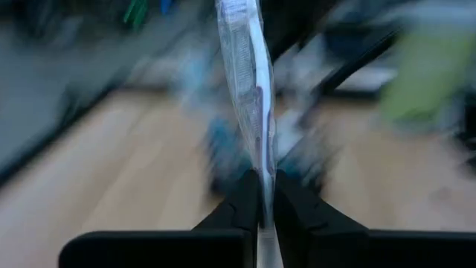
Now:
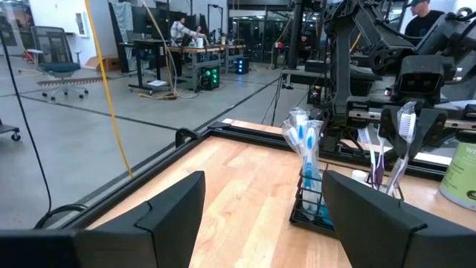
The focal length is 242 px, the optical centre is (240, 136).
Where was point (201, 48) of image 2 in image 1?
out of view
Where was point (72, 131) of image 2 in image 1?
out of view
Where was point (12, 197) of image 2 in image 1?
out of view
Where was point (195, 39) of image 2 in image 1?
out of view
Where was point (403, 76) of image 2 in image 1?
moved
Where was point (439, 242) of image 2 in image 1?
on the gripper
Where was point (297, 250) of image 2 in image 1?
hidden
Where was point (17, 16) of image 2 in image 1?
out of view
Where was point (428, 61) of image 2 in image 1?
moved
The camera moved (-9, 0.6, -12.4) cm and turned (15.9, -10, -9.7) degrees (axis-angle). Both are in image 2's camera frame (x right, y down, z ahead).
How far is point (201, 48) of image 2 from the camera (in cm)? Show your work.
Match in image 1: out of view, so can't triangulate
Estimated depth ≈ 491.4 cm
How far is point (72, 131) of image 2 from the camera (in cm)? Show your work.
Match in image 1: out of view, so can't triangulate
Estimated depth ≈ 285.7 cm
